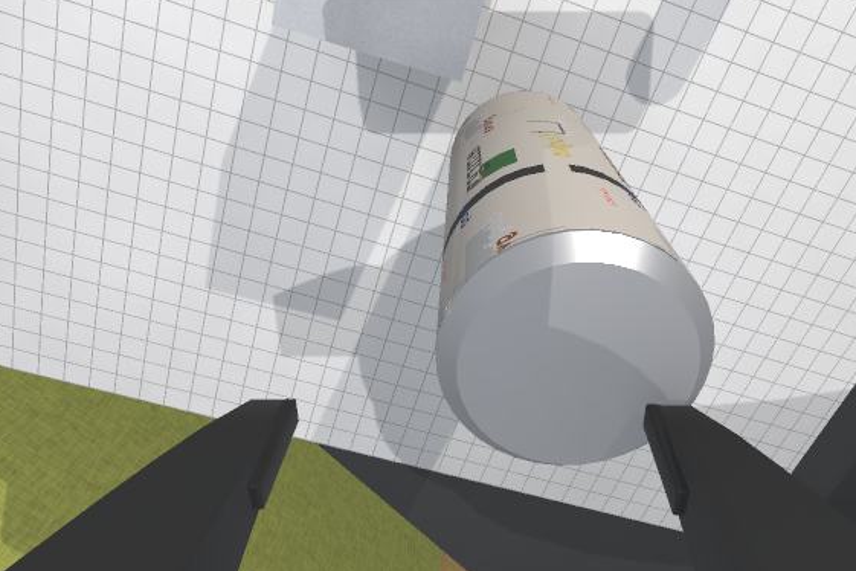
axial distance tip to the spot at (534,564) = 136 mm
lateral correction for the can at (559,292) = right
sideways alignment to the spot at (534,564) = 30 mm to the right
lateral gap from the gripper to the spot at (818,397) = 155 mm to the right
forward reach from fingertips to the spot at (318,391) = 133 mm
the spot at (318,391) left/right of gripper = left
